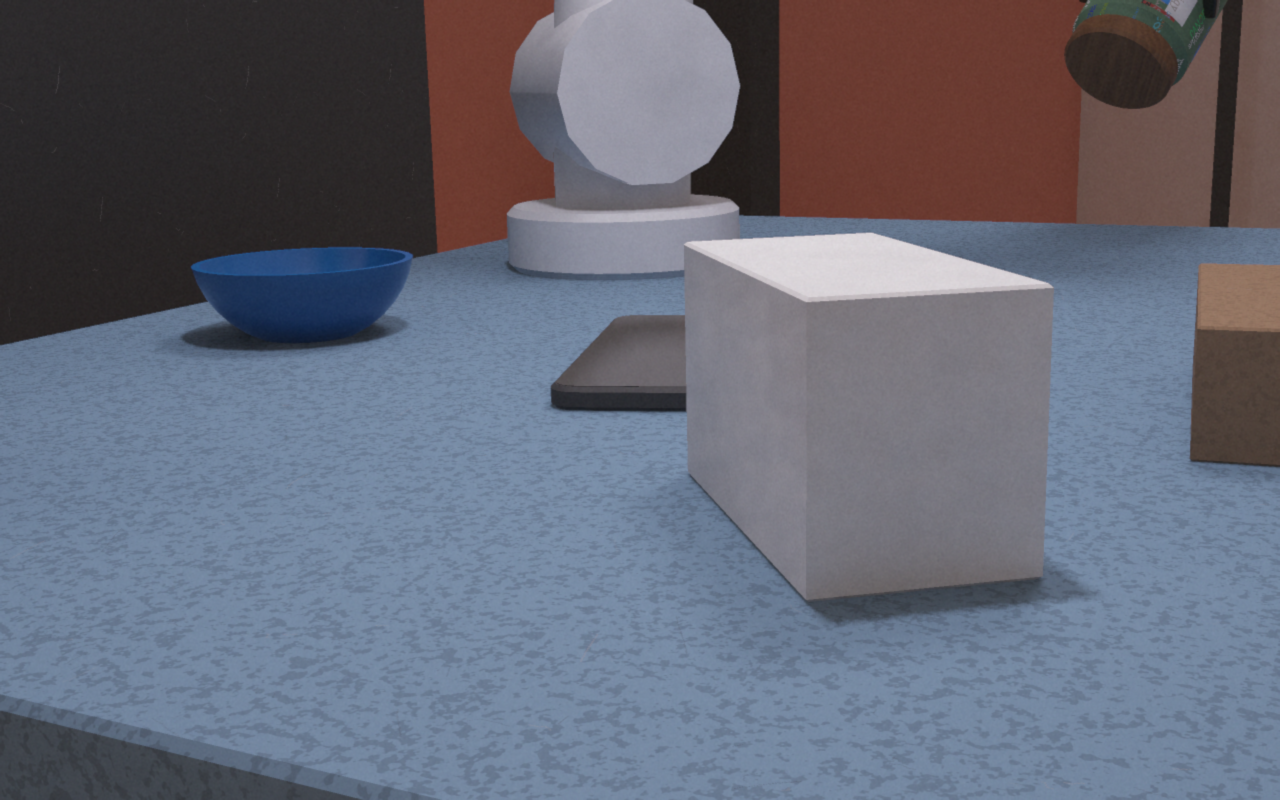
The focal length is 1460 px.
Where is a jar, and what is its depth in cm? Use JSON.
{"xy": [1135, 48], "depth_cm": 87.0}
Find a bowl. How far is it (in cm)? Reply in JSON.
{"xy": [305, 295], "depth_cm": 58.7}
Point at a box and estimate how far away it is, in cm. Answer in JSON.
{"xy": [870, 410], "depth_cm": 29.7}
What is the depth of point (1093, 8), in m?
0.890
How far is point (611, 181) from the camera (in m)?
0.788
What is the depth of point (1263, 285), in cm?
45.9
